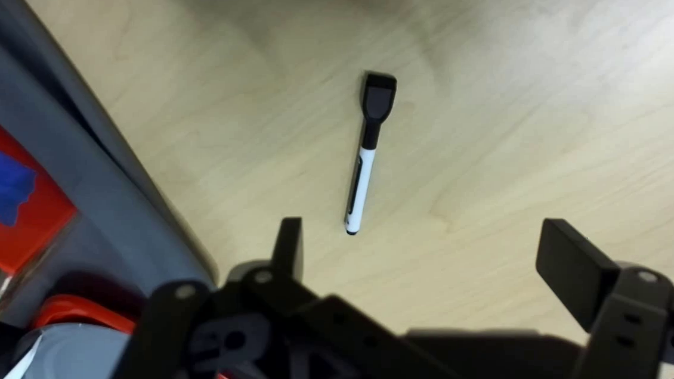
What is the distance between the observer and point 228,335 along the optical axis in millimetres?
113

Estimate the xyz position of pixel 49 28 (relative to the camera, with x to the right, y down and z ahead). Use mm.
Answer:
(-175, -98, 265)

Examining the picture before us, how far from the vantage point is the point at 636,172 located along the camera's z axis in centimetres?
27.6

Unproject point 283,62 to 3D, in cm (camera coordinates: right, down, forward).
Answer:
(-3.2, -7.6, 26.2)

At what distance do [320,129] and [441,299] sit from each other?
7.03 inches

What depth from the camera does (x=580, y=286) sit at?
0.133 m

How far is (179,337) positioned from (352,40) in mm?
200

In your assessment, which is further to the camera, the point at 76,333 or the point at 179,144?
the point at 76,333

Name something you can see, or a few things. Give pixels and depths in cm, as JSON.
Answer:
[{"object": "marker", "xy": [368, 145], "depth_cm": 27.9}]

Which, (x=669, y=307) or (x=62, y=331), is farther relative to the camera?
(x=62, y=331)

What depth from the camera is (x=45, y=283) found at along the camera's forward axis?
39.4cm

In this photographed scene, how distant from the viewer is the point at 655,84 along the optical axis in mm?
243

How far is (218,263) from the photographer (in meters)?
0.366

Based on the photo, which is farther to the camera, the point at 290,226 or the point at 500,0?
the point at 500,0

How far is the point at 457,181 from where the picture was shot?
0.969ft

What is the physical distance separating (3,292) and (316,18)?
10.12 inches

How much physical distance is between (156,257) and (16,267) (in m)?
0.086

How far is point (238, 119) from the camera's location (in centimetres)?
28.7
